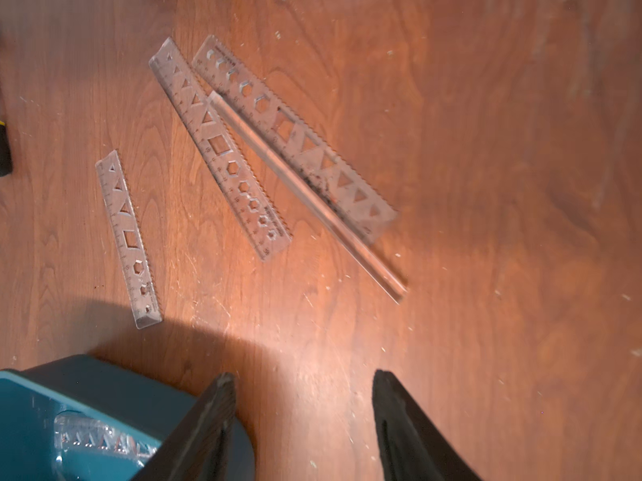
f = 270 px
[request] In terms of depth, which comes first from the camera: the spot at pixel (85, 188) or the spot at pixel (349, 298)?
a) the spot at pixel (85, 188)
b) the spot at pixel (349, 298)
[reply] b
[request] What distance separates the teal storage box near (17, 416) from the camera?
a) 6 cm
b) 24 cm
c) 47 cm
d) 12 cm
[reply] b
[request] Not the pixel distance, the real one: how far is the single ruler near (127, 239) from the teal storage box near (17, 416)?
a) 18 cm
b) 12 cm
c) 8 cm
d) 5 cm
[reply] a
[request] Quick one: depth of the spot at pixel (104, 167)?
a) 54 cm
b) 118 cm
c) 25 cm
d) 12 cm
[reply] c
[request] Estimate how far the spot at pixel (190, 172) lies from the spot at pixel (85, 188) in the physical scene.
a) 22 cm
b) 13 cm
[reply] b
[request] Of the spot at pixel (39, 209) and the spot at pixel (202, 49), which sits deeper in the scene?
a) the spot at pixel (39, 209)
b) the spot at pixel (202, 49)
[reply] a
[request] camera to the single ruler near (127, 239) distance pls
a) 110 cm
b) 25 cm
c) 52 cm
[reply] b
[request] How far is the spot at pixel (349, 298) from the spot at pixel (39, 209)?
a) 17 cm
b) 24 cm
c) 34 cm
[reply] c
